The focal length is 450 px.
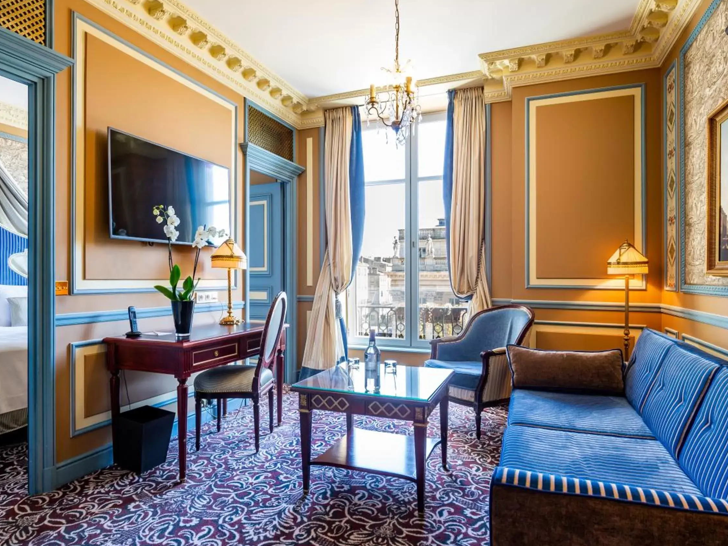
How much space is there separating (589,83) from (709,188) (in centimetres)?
161

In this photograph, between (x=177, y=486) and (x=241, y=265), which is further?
(x=241, y=265)

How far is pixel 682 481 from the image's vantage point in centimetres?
162

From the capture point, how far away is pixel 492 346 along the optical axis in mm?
3755

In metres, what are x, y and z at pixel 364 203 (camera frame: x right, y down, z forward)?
(0.00, -0.74, 4.77)

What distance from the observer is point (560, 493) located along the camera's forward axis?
1.17 meters

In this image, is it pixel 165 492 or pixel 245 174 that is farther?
pixel 245 174

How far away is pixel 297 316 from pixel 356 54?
8.80 feet

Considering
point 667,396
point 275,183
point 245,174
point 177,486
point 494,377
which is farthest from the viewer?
point 275,183

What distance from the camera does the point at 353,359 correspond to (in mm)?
3677

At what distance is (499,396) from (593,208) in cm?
174

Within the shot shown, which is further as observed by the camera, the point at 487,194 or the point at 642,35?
the point at 487,194

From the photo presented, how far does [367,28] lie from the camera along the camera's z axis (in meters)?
3.39

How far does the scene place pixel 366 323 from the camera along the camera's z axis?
4.91 m

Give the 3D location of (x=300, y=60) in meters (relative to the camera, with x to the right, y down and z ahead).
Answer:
(-0.55, -1.85, 3.90)

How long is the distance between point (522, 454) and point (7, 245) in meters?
5.40

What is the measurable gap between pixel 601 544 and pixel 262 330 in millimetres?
2389

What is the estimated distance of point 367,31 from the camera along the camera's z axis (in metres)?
3.44

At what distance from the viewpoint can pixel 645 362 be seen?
101 inches

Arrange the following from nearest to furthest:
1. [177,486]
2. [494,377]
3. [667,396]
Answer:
[667,396]
[177,486]
[494,377]

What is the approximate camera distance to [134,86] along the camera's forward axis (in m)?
2.97

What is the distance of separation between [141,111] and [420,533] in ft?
10.1

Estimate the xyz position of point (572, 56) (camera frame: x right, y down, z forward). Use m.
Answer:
(1.72, -1.79, 3.75)
